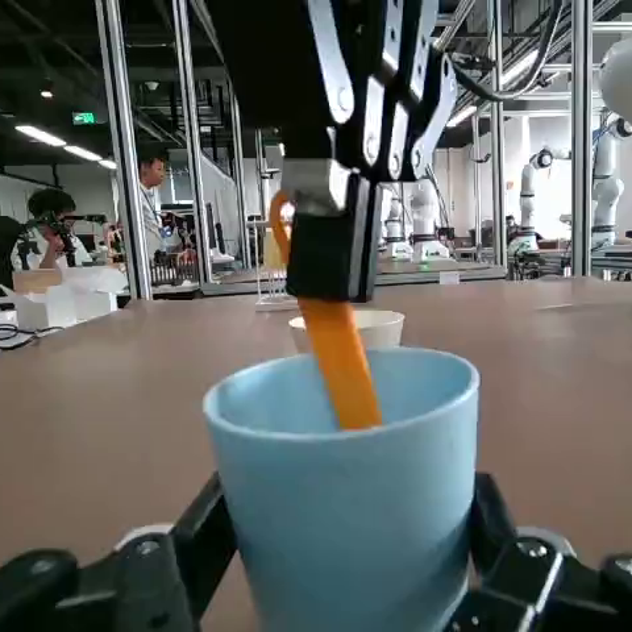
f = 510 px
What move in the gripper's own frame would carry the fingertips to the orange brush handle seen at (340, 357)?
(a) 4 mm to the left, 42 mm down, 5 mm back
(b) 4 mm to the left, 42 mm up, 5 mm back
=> b
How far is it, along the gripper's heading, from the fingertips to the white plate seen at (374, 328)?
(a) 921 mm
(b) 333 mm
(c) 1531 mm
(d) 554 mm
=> b
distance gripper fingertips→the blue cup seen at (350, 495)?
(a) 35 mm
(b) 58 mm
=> b
